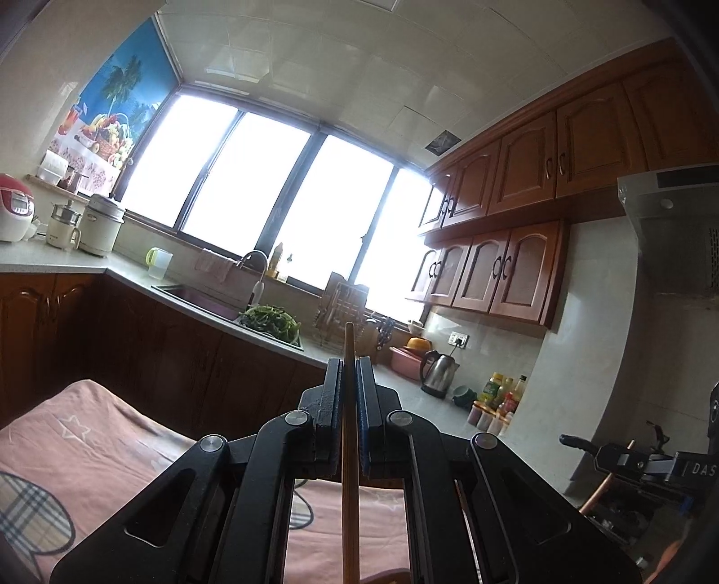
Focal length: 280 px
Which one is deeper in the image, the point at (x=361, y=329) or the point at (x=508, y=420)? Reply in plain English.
It's the point at (x=361, y=329).

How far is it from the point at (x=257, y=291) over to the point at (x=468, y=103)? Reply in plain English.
Somewhere around 160.0 cm.

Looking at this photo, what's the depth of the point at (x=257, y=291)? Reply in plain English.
About 154.2 cm from the camera.

